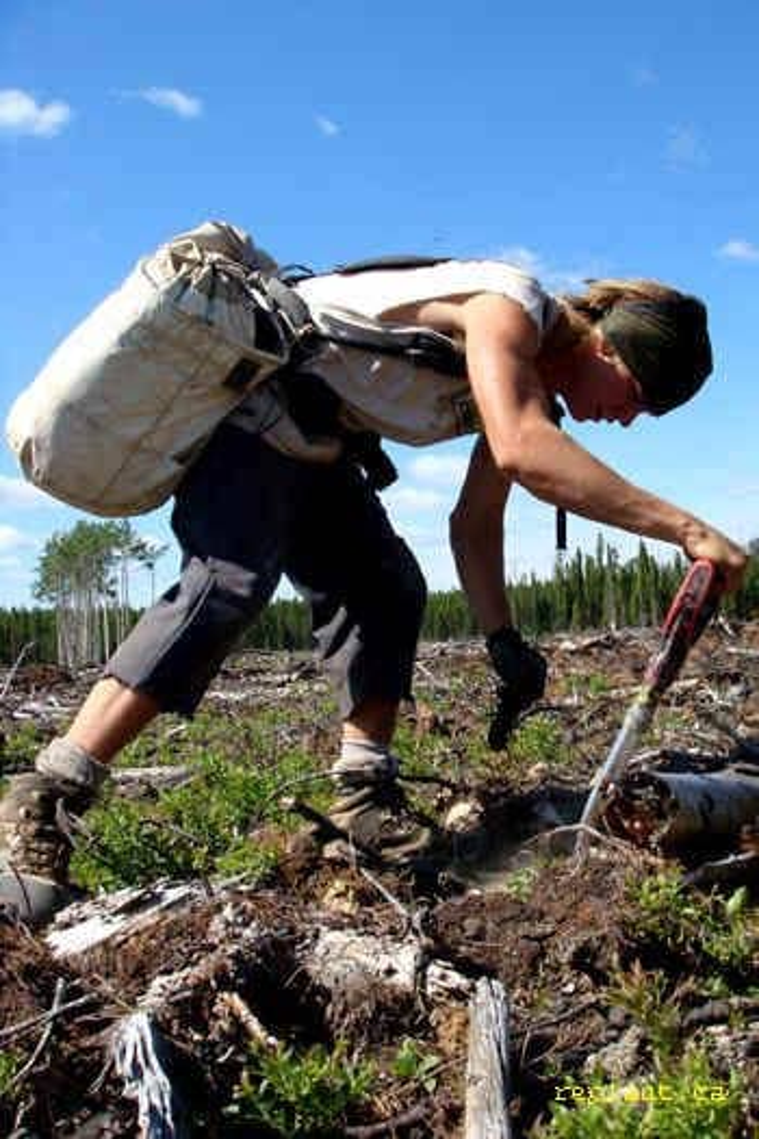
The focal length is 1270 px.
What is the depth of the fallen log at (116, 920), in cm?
261.7
